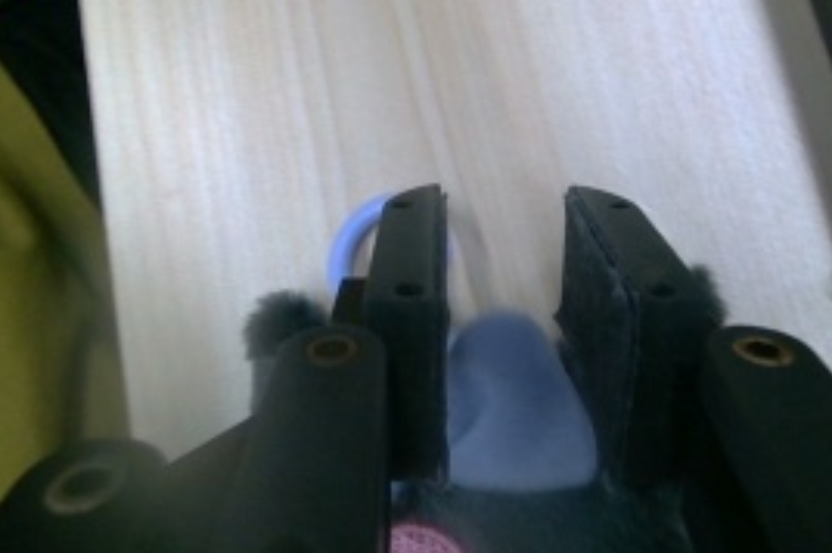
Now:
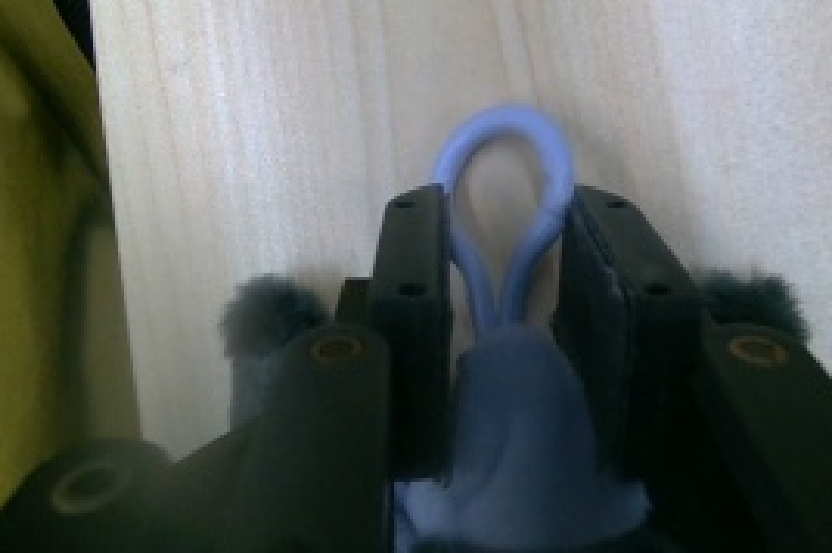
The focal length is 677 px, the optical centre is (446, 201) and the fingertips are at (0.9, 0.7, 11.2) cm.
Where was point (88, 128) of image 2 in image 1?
[88, 257]
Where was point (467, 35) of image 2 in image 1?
[406, 152]
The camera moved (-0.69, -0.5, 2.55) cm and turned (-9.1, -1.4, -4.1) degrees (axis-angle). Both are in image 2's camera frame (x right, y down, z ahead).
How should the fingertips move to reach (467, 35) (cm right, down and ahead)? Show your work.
Same point in image 1: (406, 152)
Lens distortion: small
Corrected for the turn = (406, 152) rotated by (9.1, 1.4, 4.1) degrees = (429, 40)
Disparity in x = 429 − 467 = -38 px
Pixels from centre = 429 − 446 = -17 px
Depth = (focal length × move right − pixels from centre × move ahead) / disparity = (677 × (-0.69) − (-17) × 2.55) / (-38) = (-467.13 − (-43.35)) / (-38) = -423.78 / (-38) = 11.2 cm
Right of the camera = (x − centre x) × depth / focal length = (467 − 446) × 11.2 / 677 = 0.3 cm
Down from the camera = (y − centre y) × depth / focal length = (35 − 201) × 11.2 / 677 = -2.7 cm
From the fingertips = (right, down, depth) − fingertips = (0.3, -2.7, 11.2) − (0.9, 0.7, 11.2) = (-0.6, -3.4, 0.0) cm
Is that point where the fingertips would close? no
